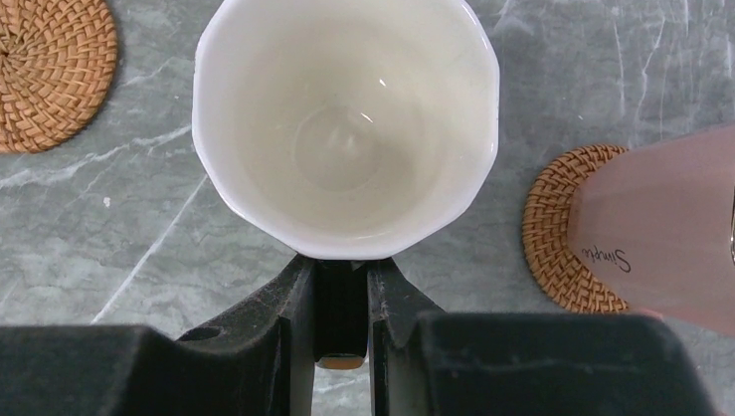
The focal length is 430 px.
### Is pixel (x=629, y=78) out past 0.5 metres from the camera?
no

### how far away is the white-lined cup at (x=346, y=112) from the camera in this shot
That's 0.151 metres.

### Of the two, the pink cup at (x=669, y=222) and pixel (x=85, y=19), which one is farther back?
It's pixel (x=85, y=19).

### How much larger is the depth of pixel (x=108, y=70) than that of pixel (x=691, y=203)?
Pixel (x=108, y=70) sits 0.077 metres further back.

### Now find how far the pink cup at (x=669, y=222) is from the white-lined cup at (x=346, y=112).
approx 0.120 metres

### Where along the depth axis is pixel (x=185, y=44), counting from the camera?
Maybe 0.229 metres.

### Is pixel (x=237, y=298) nearer the camera than pixel (x=286, y=218), or is it the reverse?
Pixel (x=286, y=218), it seems.

